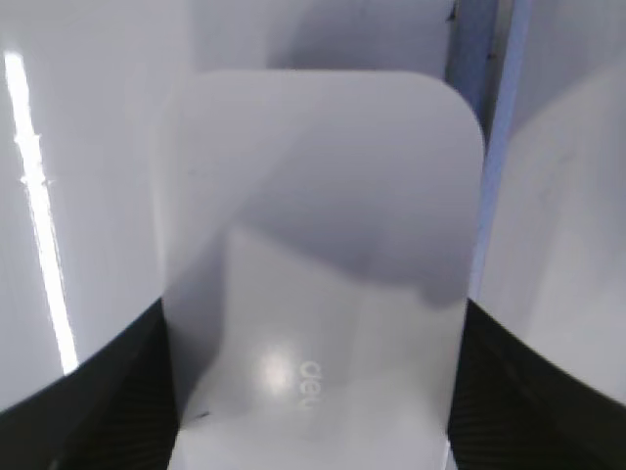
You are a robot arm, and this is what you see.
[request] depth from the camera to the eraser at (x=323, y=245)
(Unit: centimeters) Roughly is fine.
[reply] 9 cm
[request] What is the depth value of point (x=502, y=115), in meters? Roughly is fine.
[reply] 0.13 m
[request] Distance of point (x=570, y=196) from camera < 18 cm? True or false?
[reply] True
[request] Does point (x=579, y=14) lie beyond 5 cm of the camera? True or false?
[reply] True
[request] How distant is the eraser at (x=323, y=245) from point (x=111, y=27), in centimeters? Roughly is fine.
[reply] 8 cm
